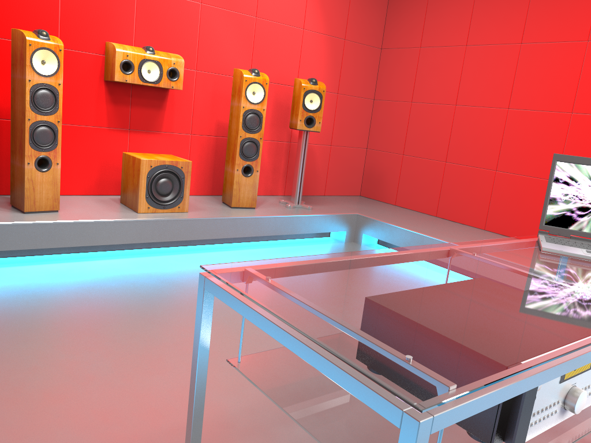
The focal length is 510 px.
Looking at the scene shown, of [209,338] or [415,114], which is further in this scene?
[415,114]

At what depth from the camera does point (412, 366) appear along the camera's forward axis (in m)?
0.68

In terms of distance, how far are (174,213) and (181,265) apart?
46cm

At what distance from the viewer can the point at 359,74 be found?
5.04 metres

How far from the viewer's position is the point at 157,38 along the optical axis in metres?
3.78

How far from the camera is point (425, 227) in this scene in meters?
4.09

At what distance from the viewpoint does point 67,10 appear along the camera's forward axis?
133 inches

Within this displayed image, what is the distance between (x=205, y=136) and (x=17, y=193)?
61.4 inches

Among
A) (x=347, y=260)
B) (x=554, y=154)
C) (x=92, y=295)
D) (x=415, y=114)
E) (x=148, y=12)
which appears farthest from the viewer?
(x=415, y=114)

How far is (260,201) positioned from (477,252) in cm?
311

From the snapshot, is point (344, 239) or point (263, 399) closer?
point (263, 399)

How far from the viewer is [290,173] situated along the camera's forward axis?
481 centimetres

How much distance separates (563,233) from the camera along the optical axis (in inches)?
66.1

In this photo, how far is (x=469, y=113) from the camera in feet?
14.3

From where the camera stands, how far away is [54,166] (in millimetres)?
3058

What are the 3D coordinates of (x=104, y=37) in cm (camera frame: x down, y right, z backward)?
(-128, -133, -356)

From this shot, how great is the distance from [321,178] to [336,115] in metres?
0.63

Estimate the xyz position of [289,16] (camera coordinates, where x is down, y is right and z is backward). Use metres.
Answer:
(-1.77, -0.05, -4.41)

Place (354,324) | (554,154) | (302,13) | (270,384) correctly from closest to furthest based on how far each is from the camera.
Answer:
(354,324) < (270,384) < (554,154) < (302,13)

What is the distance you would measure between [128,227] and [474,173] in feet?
9.34

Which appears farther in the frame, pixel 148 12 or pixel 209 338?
pixel 148 12

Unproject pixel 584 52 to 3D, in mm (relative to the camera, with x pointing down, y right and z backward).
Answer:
(-1193, 2046, -3618)

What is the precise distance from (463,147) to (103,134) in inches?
115
